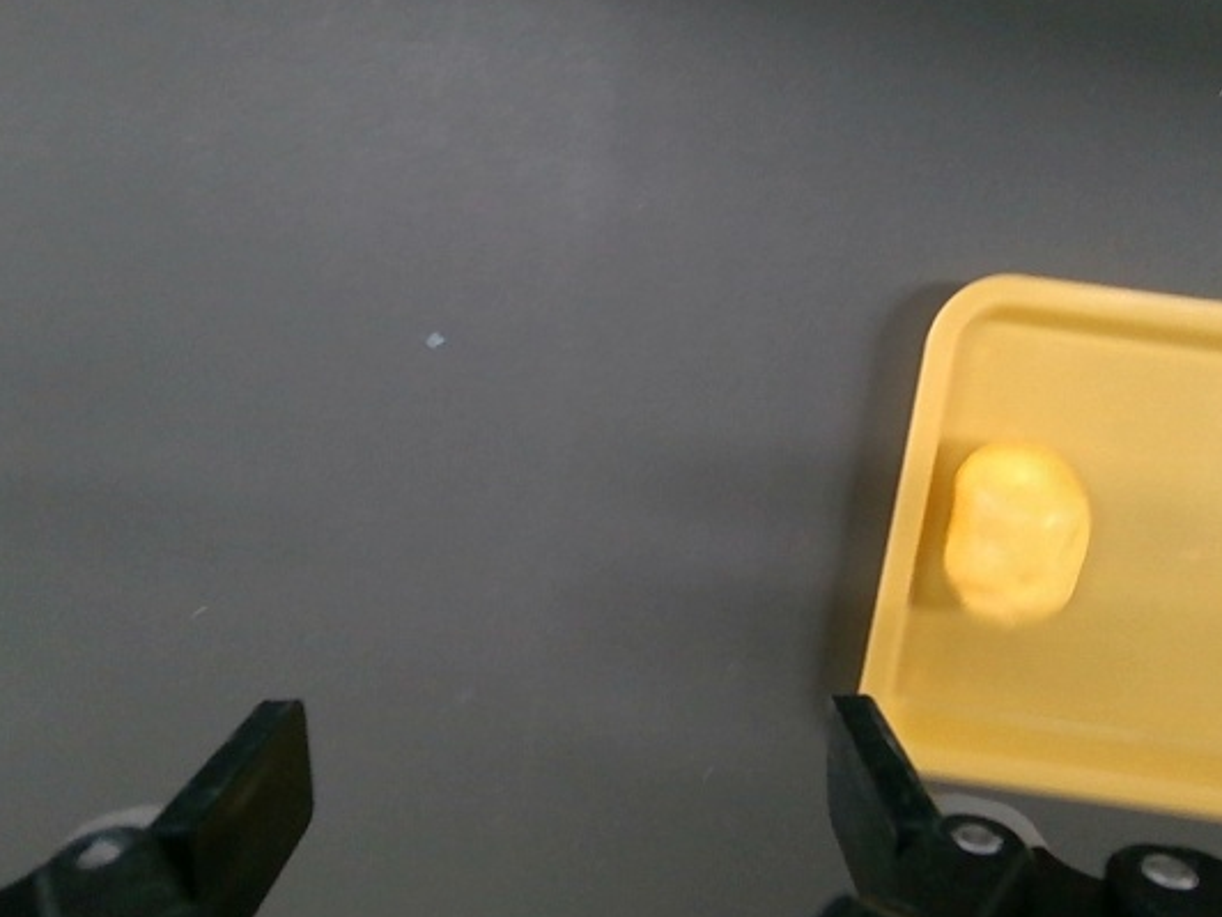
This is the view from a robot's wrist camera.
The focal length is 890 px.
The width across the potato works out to 6.4 centimetres.
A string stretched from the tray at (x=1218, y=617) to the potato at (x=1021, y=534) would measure 15.2 centimetres.
